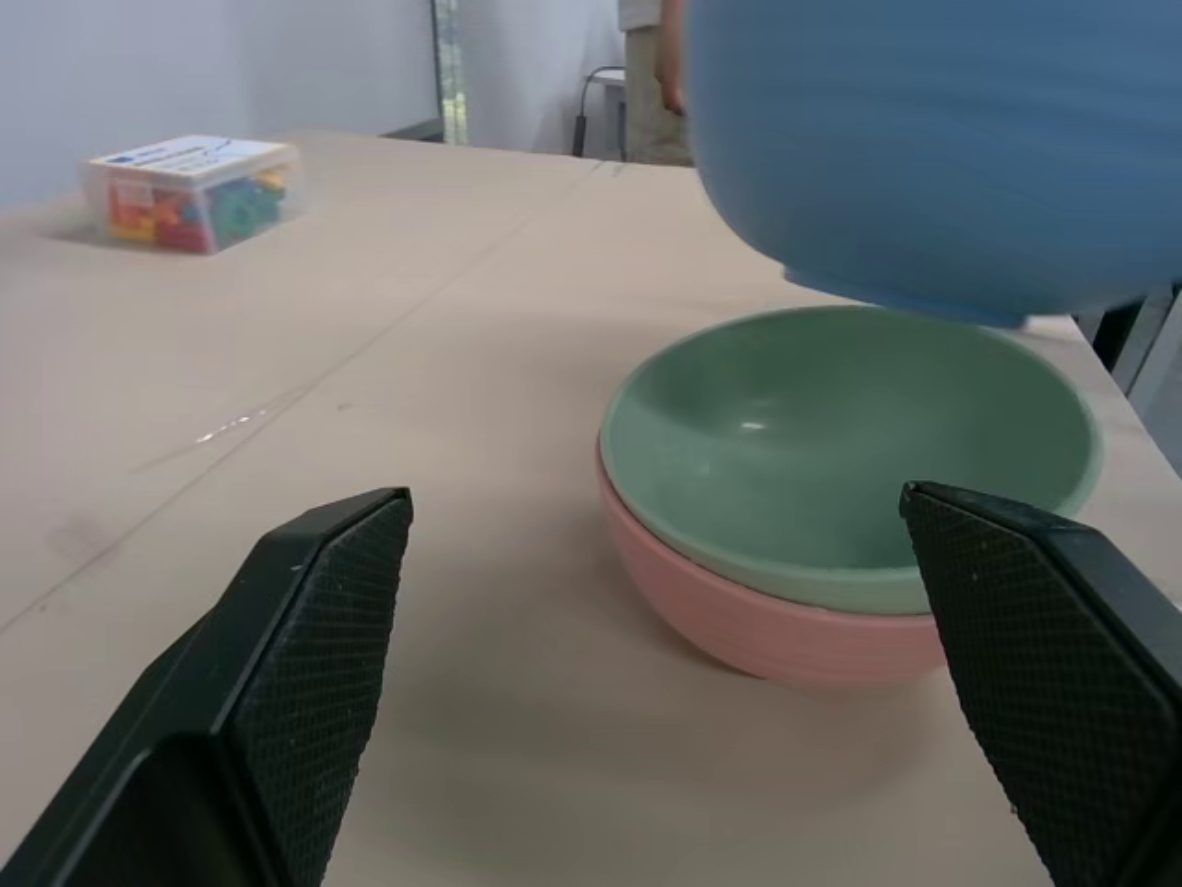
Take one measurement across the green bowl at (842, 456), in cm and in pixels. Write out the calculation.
Actual span ~ 12.5 cm
Opposite edges: (608, 413), (1082, 501)
Apparent span = sqrt((1082 - 608)**2 + (501 - 413)**2) = 482 px
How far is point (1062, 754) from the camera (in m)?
0.068
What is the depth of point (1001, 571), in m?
0.079
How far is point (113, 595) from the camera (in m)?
0.239
